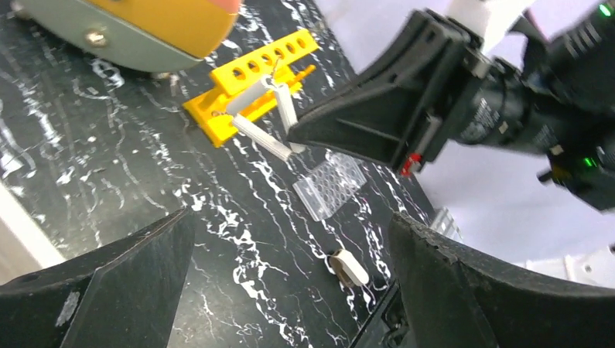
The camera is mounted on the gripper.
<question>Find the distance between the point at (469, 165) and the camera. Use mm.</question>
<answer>780 mm</answer>
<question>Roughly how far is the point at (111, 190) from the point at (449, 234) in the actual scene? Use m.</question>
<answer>0.756 m</answer>
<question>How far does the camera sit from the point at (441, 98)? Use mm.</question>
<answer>222 mm</answer>
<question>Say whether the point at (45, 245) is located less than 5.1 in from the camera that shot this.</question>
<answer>no</answer>
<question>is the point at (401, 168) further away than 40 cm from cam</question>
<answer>no</answer>
